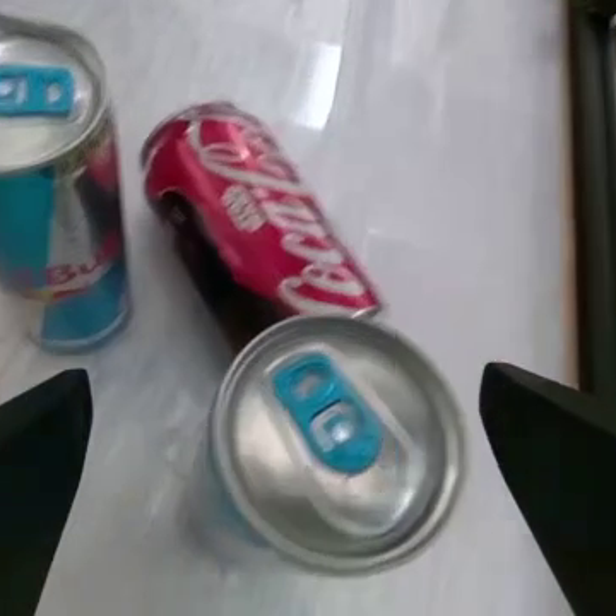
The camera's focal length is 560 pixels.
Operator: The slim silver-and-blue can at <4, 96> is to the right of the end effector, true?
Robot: No
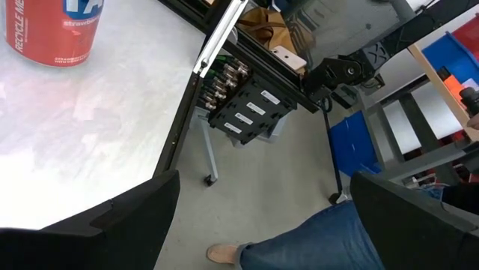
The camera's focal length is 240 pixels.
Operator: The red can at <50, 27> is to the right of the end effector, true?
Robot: No
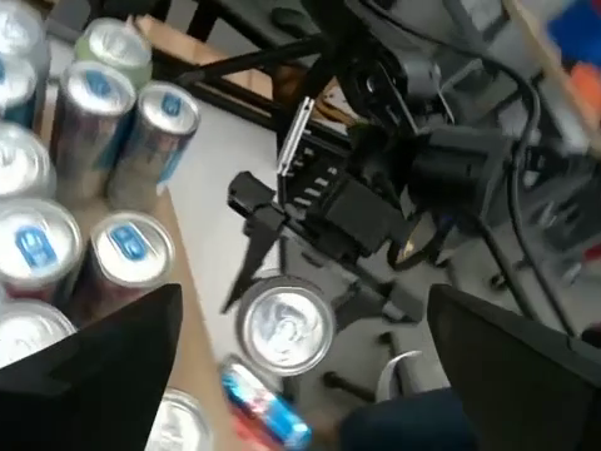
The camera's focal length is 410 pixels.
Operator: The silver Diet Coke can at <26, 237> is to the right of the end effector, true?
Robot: No
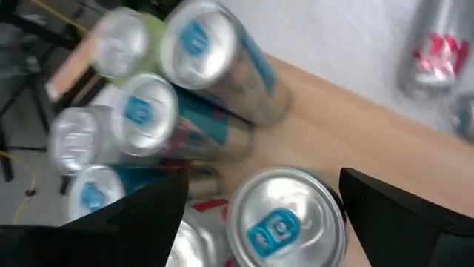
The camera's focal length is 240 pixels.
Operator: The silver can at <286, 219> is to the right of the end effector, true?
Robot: Yes
